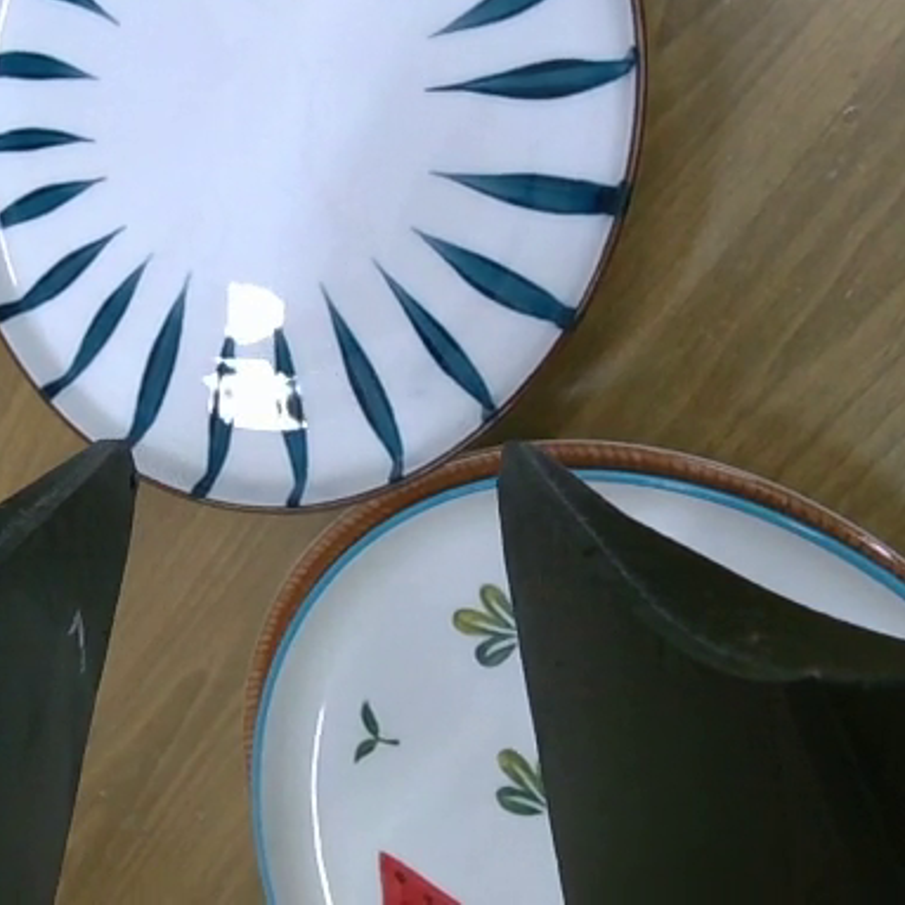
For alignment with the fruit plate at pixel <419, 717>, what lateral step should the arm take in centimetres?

Estimate: 2.4 centimetres right.

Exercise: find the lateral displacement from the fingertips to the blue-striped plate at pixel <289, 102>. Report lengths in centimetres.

Looks like 1.0 centimetres left.

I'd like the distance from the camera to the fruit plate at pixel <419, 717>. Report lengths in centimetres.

Roughly 25.5 centimetres from the viewpoint.

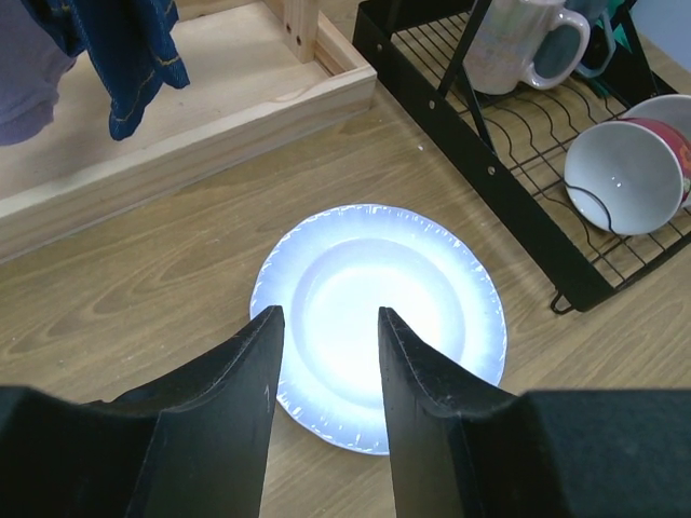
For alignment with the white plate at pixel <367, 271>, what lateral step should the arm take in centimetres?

Estimate: 2.3 centimetres right.

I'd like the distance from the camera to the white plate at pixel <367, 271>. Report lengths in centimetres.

Roughly 37.0 centimetres from the viewpoint.

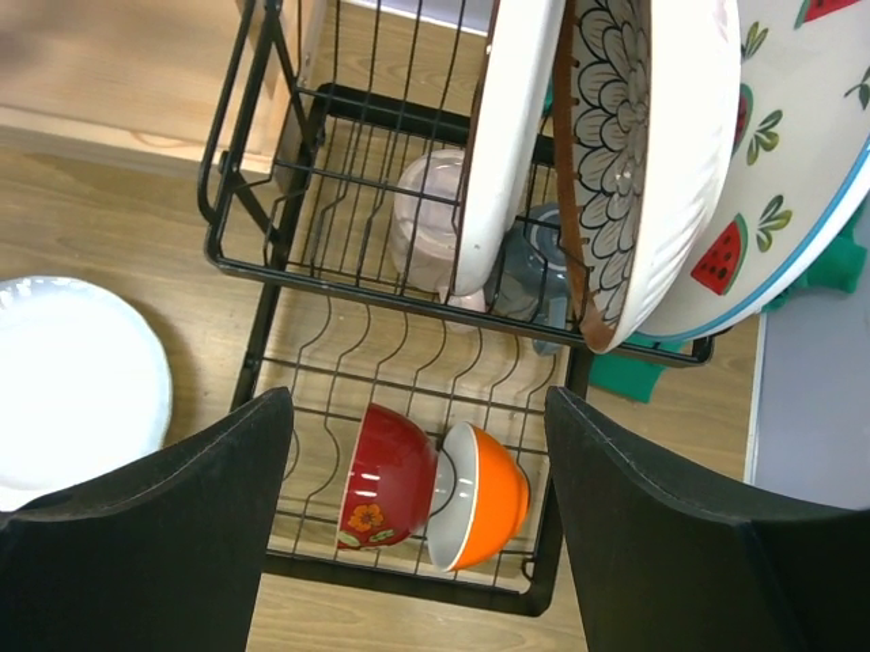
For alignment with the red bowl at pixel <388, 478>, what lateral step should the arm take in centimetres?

Estimate: 2.9 centimetres left.

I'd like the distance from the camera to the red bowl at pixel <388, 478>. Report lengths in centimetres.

Roughly 37.8 centimetres from the viewpoint.

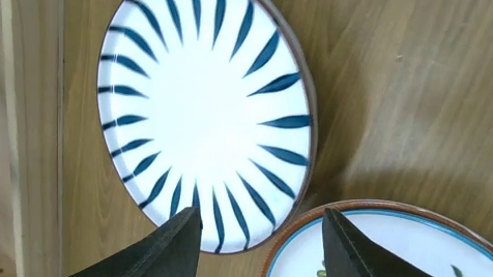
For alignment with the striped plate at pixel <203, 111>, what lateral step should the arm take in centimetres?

Estimate: 4.8 centimetres left.

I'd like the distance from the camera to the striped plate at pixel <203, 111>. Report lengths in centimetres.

Roughly 29.5 centimetres from the viewpoint.

